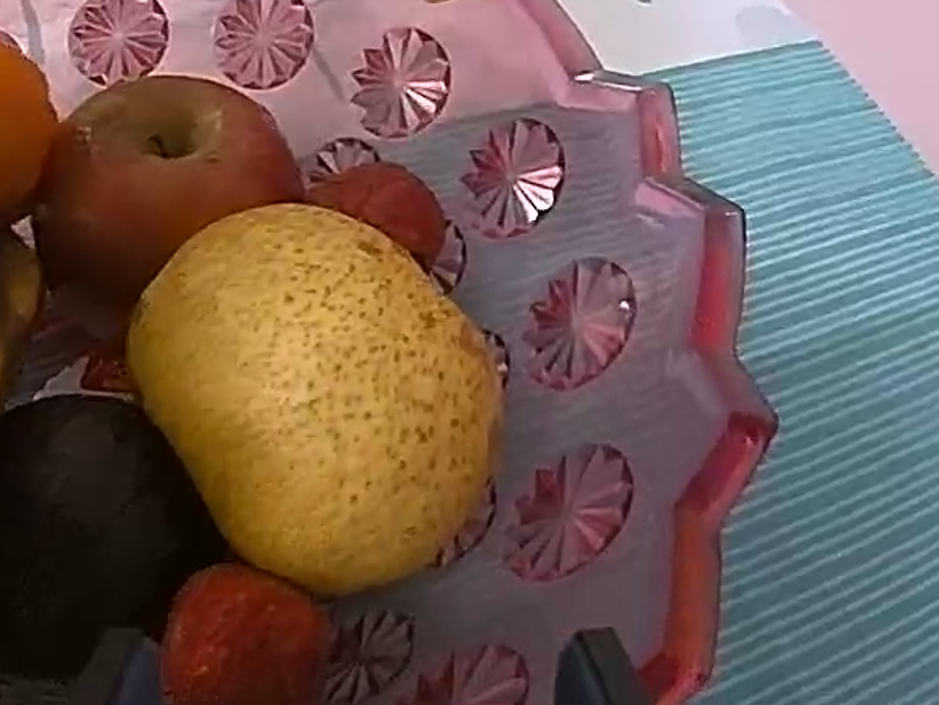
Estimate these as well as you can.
(1) Please work out how wide the yellow pear at pixel (x=323, y=392) is. (Unit: mm) A rough figure will do. Tell me briefly.
Solution: Maybe 54 millimeters.
(2) What's farther from the viewpoint: the apple at pixel (x=158, y=158) or the yellow pear at pixel (x=323, y=392)? Answer in a sentence.
Solution: The apple is the more distant one.
